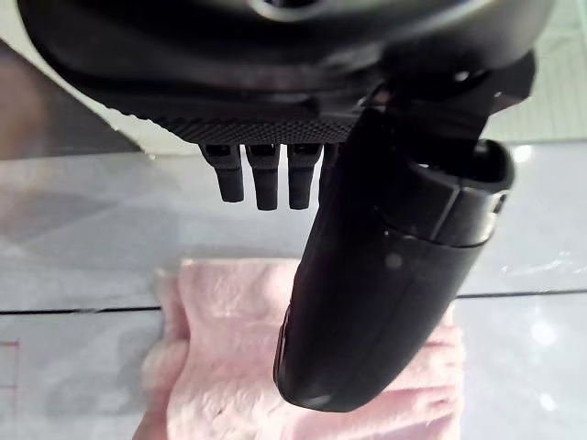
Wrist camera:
* **depth to the spot at (29, 272):** 428 millimeters
* **camera proximity the spot at (508, 318) vs the spot at (223, 419):** The spot at (223, 419)
* **the spot at (247, 392) distance from lens:** 296 millimeters
* **the spot at (308, 287)/the spot at (219, 373) farther from lens:** The spot at (219, 373)
* **spatial distance the spot at (536, 109) to the spot at (223, 419):** 588 millimeters
* **distance from camera to the spot at (536, 109):** 422 millimeters
* **Euclidean the spot at (29, 272)–the spot at (247, 392):** 399 millimeters
